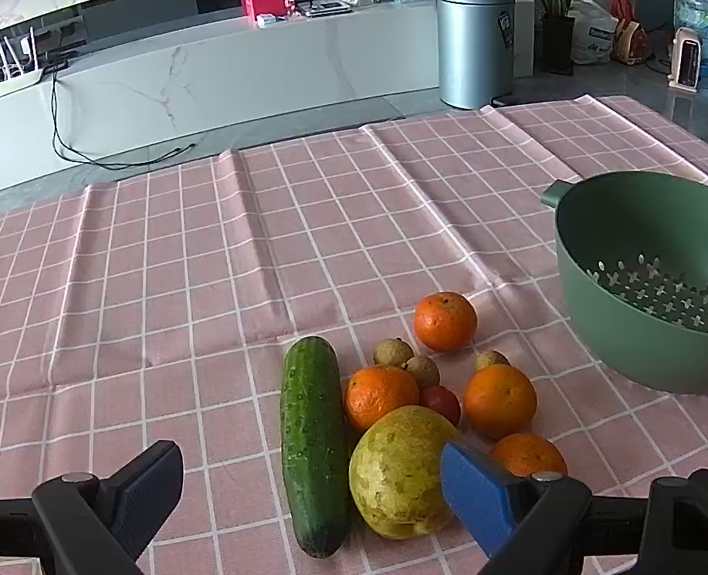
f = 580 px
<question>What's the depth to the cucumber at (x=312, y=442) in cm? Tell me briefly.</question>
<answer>Looks like 30.4 cm.</answer>
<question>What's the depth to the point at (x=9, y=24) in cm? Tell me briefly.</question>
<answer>Looks like 155.4 cm.</answer>
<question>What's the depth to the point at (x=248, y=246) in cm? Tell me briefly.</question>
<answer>Looks like 51.5 cm.</answer>
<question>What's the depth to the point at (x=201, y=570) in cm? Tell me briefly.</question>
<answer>Looks like 27.9 cm.</answer>
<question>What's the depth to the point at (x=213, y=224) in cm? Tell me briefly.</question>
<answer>Looks like 55.6 cm.</answer>
